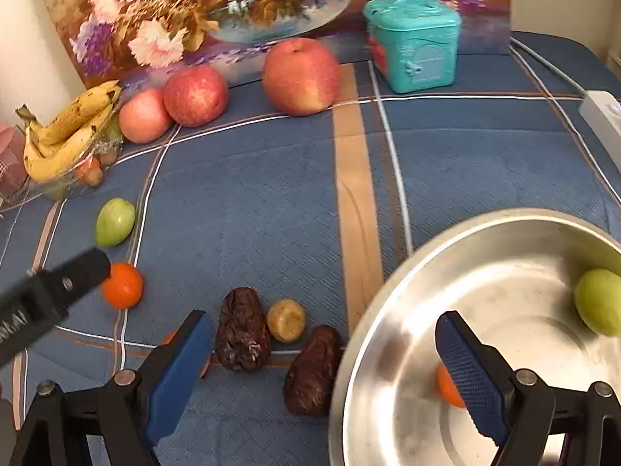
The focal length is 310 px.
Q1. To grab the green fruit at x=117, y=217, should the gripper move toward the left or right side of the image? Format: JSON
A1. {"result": "left"}

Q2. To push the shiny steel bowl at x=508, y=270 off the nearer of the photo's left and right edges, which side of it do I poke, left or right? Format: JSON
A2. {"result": "left"}

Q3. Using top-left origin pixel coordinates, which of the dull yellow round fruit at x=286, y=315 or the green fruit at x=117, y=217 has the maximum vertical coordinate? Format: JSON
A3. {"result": "the dull yellow round fruit"}

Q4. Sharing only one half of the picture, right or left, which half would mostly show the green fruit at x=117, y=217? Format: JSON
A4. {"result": "left"}

